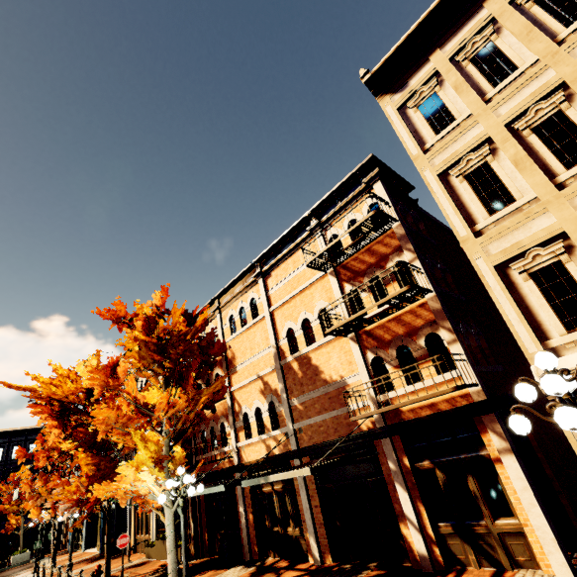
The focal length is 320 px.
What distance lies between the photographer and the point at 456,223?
314 inches

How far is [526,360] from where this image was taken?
13.3 m

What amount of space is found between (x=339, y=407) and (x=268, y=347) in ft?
14.7

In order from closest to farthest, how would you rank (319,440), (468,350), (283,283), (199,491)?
1. (468,350)
2. (199,491)
3. (319,440)
4. (283,283)

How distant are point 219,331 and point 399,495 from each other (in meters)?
11.5

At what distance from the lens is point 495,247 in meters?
7.29

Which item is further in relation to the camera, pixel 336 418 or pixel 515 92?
pixel 336 418

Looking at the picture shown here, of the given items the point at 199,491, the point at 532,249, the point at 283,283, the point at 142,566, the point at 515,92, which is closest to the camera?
the point at 532,249

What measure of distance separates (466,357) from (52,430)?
19410mm

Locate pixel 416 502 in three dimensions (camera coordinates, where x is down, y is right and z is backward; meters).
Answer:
(5.81, 3.48, -8.71)

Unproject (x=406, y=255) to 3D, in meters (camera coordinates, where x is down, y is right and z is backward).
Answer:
(-1.03, 3.71, -9.89)

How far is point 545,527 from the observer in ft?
21.7

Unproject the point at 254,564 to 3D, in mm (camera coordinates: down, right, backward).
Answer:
(10386, -1252, -12152)

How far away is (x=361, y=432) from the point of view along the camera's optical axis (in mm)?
10021

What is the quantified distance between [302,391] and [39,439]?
24.4 metres

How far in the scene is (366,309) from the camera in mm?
9197

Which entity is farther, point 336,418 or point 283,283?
point 283,283

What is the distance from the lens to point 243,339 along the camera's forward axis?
15858mm

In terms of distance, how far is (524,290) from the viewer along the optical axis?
6874mm

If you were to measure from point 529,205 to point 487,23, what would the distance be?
536cm

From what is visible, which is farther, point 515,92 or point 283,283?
point 283,283

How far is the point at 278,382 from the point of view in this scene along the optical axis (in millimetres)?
13276

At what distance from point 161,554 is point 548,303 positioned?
2061 cm
